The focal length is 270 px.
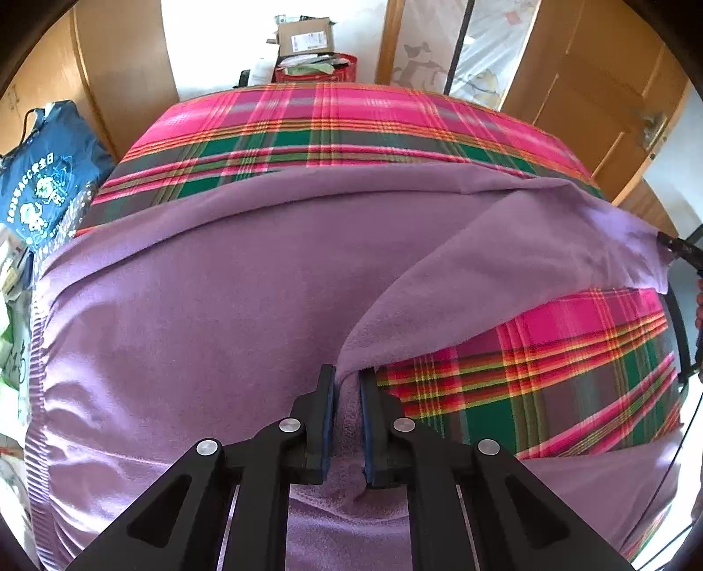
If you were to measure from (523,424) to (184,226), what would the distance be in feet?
0.90

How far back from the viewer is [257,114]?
0.28 m

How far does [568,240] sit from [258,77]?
115.6 centimetres

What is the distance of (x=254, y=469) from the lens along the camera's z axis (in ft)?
0.19

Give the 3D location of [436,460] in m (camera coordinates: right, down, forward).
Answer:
(0.023, 0.043, 0.062)

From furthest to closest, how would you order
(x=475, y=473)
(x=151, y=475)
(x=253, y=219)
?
(x=253, y=219), (x=151, y=475), (x=475, y=473)

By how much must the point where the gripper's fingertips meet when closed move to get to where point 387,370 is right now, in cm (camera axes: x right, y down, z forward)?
(2.2, 0.5, 2.1)

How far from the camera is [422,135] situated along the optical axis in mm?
278

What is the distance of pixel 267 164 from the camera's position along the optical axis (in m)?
0.23

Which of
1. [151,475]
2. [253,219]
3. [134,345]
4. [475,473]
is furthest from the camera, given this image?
[253,219]

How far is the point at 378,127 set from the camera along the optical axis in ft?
0.90

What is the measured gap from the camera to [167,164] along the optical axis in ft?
0.74

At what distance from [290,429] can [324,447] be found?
12mm

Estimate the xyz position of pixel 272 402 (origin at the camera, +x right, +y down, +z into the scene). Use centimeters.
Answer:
(-4.1, 5.3, 13.1)

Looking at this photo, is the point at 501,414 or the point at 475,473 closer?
the point at 475,473

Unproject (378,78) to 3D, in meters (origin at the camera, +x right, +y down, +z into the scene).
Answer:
(0.127, -1.010, 0.942)

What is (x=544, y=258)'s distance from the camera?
0.19 m

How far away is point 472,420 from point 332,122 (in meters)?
0.32

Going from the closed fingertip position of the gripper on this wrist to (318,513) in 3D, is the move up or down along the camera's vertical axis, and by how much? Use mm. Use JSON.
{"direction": "down", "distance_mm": 74}

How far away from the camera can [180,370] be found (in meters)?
0.13

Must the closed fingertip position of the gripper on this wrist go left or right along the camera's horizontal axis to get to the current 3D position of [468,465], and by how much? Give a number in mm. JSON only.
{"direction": "right", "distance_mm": 34}

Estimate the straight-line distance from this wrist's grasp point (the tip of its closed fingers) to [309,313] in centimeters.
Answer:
4.3

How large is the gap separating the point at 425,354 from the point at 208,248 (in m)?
0.16

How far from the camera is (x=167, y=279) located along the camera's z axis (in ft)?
0.51

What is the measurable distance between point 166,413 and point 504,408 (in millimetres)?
207

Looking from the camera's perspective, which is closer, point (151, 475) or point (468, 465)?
point (468, 465)

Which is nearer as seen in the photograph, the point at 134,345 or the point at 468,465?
the point at 468,465
